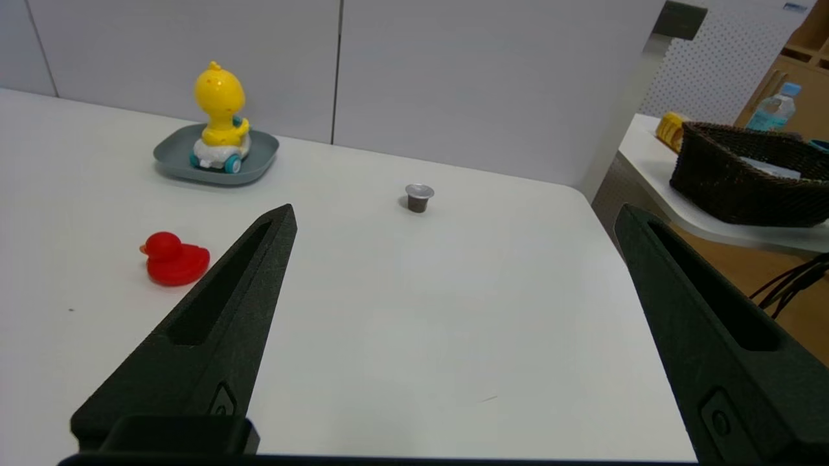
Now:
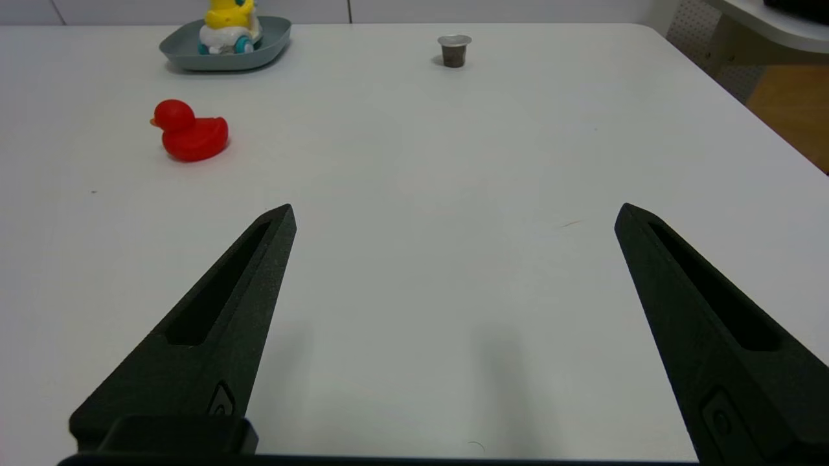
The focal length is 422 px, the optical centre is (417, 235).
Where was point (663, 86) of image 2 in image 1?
[583, 258]
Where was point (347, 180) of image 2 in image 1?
[310, 328]
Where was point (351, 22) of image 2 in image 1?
[332, 143]
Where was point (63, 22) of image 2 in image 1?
[57, 94]
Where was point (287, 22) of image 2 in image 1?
[276, 142]
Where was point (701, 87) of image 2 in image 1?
[611, 264]
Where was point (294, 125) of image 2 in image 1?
hidden
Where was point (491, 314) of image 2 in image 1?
out of view
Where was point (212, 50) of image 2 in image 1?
[203, 163]
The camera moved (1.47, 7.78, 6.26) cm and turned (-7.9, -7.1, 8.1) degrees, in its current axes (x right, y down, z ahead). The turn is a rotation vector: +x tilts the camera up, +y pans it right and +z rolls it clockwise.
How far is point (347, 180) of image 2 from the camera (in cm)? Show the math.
Same point in image 1: (310, 328)
Lens distortion: small
Without the rotation = (310, 328) rotated by (7.9, 7.1, -8.1) degrees = (375, 277)
Shift in y = 277 − 180 = 97 px
Pixels from centre = 277 − 235 = 42 px
Depth = (focal length × move down − pixels from centre × move ahead) ÷ shift = (422 × 7.78 − 42 × 6.26) ÷ 97 = (3283.16 − 262.92) ÷ 97 = 3020.24 ÷ 97 = 31.1 cm
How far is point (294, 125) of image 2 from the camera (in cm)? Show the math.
Same point in image 1: hidden, so can't triangulate
Estimated depth ≈ 37.1 cm
